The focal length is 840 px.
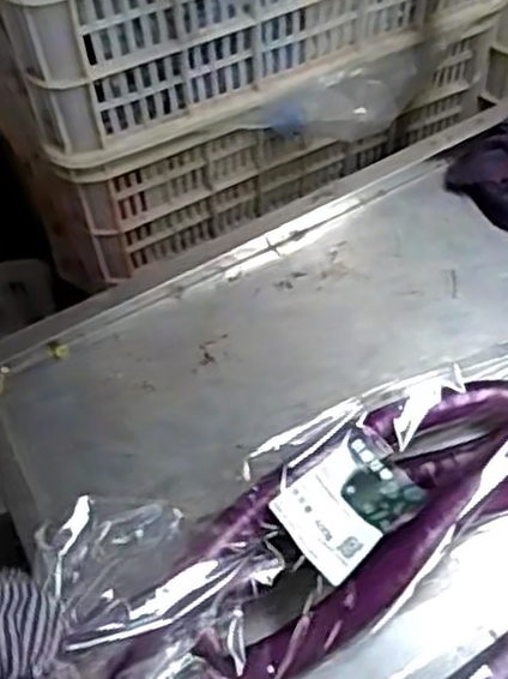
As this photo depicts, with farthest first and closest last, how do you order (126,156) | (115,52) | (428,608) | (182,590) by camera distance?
(126,156) > (115,52) > (428,608) > (182,590)

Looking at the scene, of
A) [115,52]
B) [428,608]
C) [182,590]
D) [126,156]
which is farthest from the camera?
[126,156]

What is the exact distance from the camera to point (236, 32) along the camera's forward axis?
2.799 feet

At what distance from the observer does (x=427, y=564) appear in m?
0.52

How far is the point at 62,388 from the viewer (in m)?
0.63

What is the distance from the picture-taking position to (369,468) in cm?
53.2

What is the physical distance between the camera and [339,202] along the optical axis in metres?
0.71

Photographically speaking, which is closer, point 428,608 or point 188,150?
point 428,608

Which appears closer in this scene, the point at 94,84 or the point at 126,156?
the point at 94,84

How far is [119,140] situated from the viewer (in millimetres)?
886

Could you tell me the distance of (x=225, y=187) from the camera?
103.8 cm

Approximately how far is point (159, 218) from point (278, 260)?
0.35m

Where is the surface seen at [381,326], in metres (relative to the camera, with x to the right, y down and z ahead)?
(0.100, -0.011, 0.652)

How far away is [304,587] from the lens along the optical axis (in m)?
0.52

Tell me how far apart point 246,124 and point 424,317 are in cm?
38.1

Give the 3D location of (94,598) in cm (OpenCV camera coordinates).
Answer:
(-8.2, 13.1, 45.0)

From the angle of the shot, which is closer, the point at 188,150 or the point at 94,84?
the point at 94,84

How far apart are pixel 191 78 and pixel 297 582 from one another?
0.56 meters

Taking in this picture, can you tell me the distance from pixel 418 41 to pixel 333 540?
0.71 metres

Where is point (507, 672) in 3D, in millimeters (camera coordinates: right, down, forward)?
(143, 185, 488)

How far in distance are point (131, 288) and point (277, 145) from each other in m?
0.43

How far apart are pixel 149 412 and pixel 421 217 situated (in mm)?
289

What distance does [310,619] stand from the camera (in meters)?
0.50
